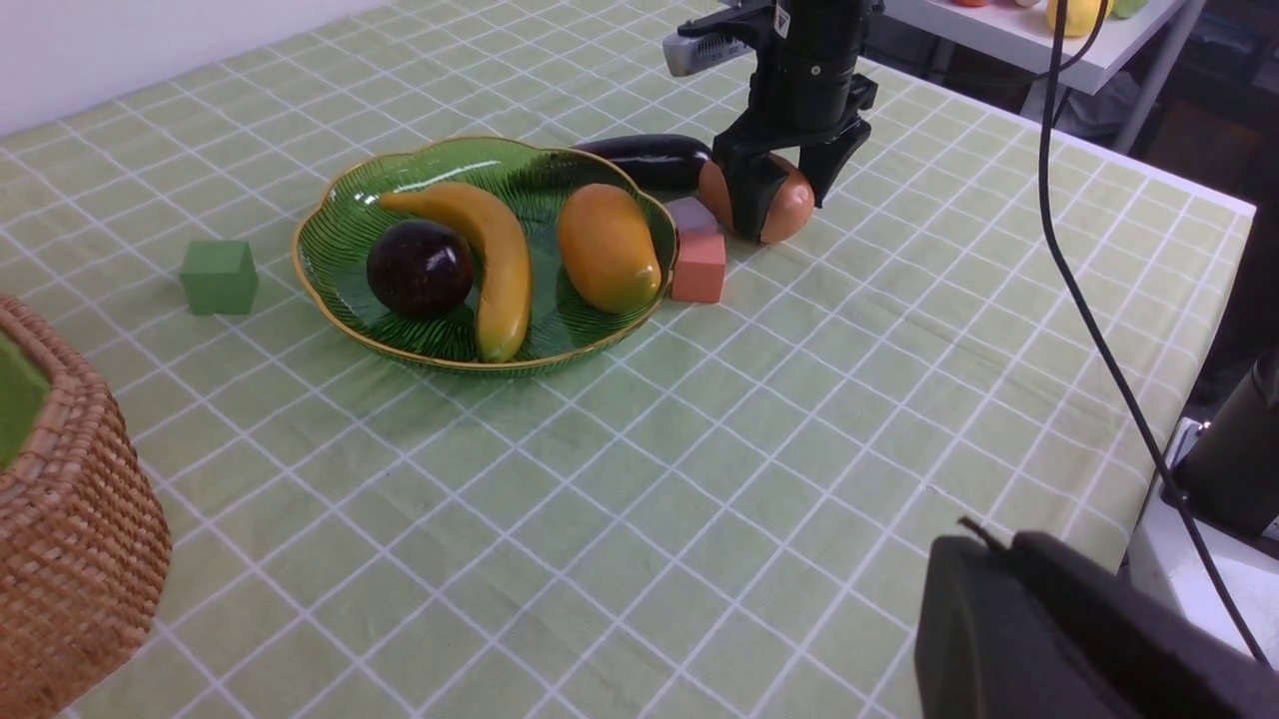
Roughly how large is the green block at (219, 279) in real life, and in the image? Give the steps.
Physical size ≈ 4.7 cm
Opposite edges: (219, 241), (219, 313)
Size in pixels = 313 - 241 = 72 px
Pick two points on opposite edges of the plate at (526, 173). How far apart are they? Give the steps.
Physical size ≈ 24.8 cm
Opposite edges: (299, 226), (669, 287)
Size in pixels = √((669 - 299)² + (287 - 226)²) = 375 px
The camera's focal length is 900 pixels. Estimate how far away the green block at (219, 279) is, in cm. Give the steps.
Distance = focal length × physical size / size in pixels = 900 × 4.7 / 72 = 58.8 cm
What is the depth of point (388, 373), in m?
0.569
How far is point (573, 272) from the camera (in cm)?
60.0
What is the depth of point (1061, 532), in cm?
53.9
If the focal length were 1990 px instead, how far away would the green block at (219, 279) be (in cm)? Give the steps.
Distance = focal length × physical size / size in pixels = 1990 × 4.7 / 72 = 129.9 cm
